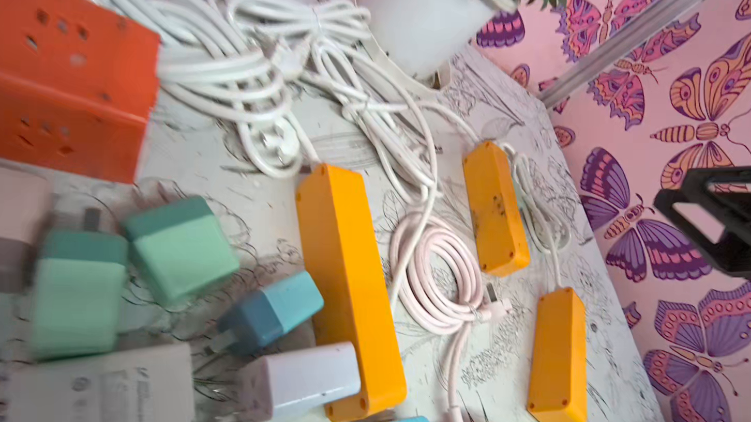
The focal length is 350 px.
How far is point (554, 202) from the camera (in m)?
0.620
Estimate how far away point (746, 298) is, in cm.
58.6
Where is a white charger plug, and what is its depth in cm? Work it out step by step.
Position in the image: (298, 380)
Edge pixels: (239, 393), (359, 372)
Size in the image = √((359 − 239)² + (393 − 372)²) = 122 px
Actual size ≈ 6.3 cm
Depth = focal length × actual size / size in the image = 350 × 6.3 / 122 = 18.1 cm
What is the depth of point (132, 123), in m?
0.158
